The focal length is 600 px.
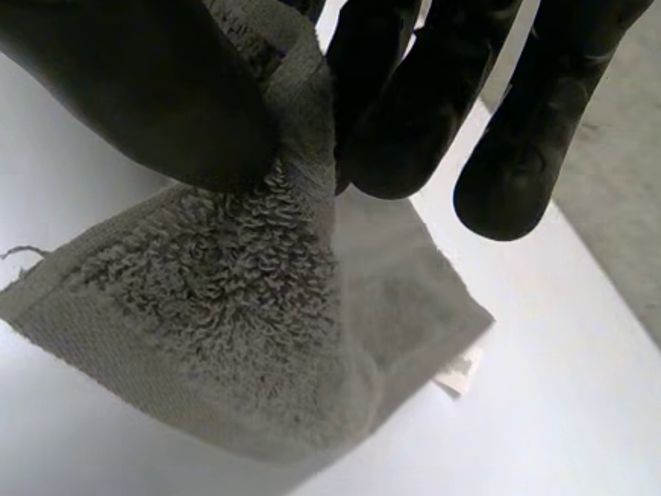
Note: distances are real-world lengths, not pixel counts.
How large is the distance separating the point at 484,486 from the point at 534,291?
0.746 ft

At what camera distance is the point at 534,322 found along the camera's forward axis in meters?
0.506

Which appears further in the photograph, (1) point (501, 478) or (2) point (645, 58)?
(2) point (645, 58)

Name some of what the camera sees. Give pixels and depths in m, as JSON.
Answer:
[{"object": "small white label", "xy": [460, 370], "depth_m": 0.407}]

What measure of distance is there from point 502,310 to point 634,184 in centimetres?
24.1

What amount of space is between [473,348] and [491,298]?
73 mm

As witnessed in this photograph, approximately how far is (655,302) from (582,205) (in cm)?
12.3

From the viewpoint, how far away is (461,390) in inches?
15.56

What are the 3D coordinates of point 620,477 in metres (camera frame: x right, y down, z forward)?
(0.215, 0.170, 0.449)

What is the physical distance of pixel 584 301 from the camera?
1.922ft

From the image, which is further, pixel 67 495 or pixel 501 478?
pixel 501 478

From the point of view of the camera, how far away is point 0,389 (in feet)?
0.799

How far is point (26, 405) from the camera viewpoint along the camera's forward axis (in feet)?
0.802

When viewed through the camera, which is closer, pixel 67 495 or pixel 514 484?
pixel 67 495

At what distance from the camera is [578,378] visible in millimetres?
493

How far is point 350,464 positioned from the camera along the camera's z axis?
315 mm

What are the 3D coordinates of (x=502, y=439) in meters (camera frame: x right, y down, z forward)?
(0.111, 0.124, 0.391)

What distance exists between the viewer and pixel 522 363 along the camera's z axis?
45.8cm
